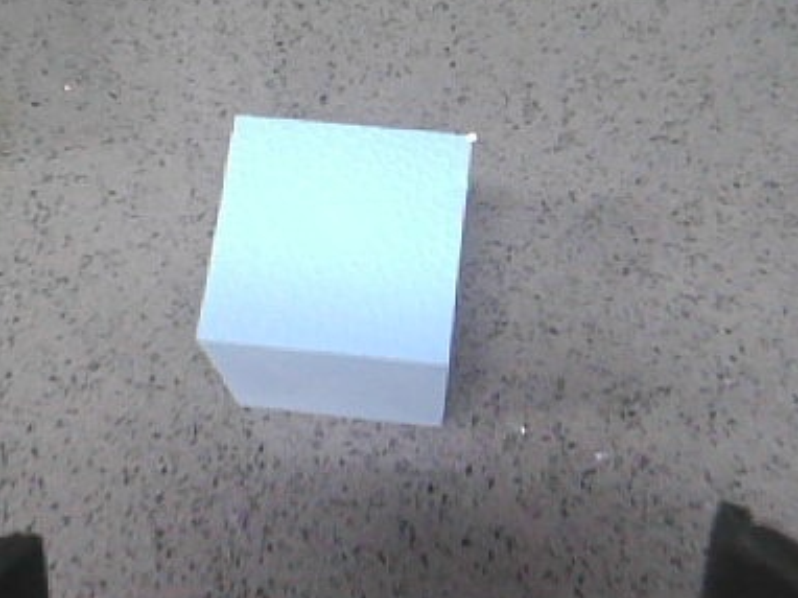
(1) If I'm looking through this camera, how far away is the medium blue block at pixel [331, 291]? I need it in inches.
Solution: 9.5 inches
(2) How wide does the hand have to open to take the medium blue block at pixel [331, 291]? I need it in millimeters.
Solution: 58 millimeters
